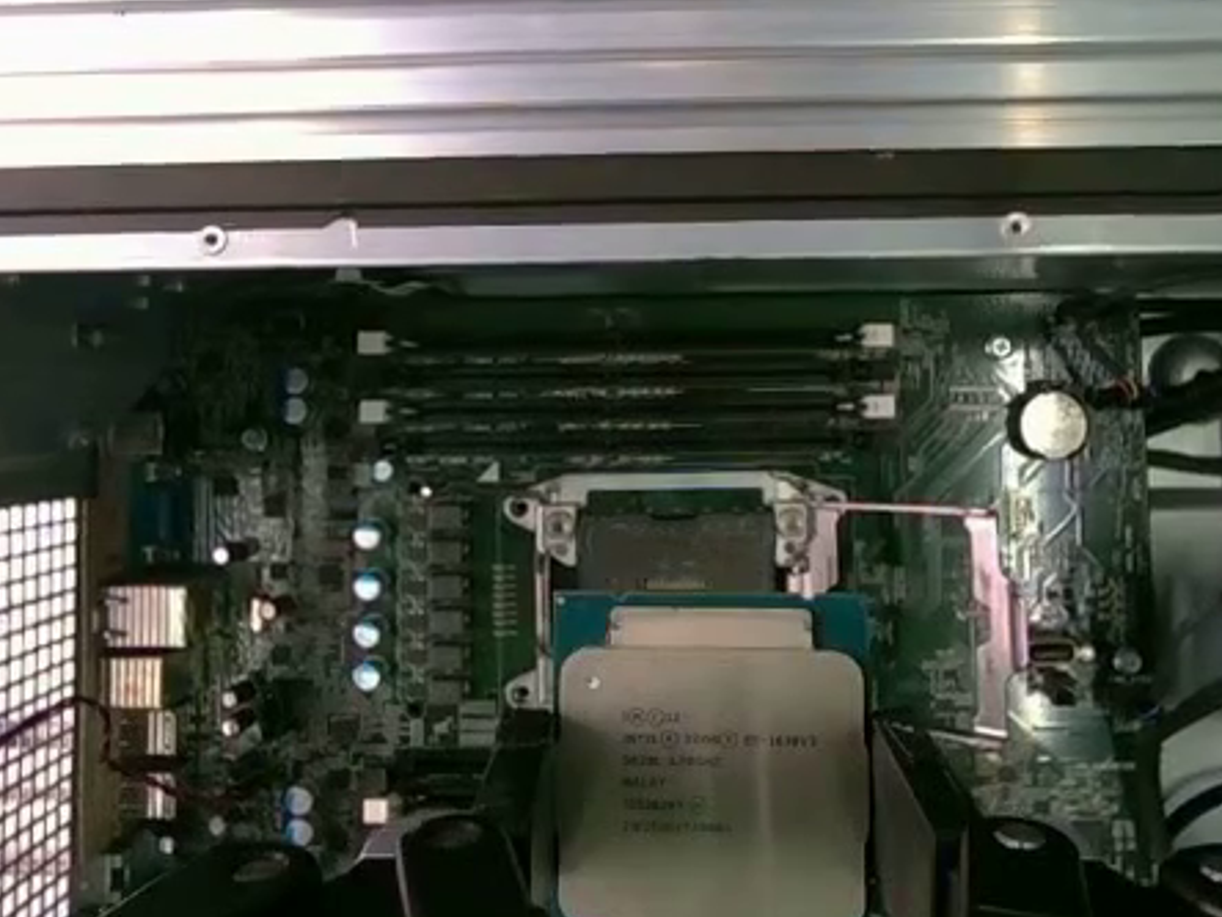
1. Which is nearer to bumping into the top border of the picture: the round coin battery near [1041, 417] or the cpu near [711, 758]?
The round coin battery
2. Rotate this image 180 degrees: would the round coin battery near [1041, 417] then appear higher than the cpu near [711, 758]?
No
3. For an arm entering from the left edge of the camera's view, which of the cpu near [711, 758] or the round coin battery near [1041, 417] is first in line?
The cpu
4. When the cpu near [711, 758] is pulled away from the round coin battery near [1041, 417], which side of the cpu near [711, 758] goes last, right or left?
Right
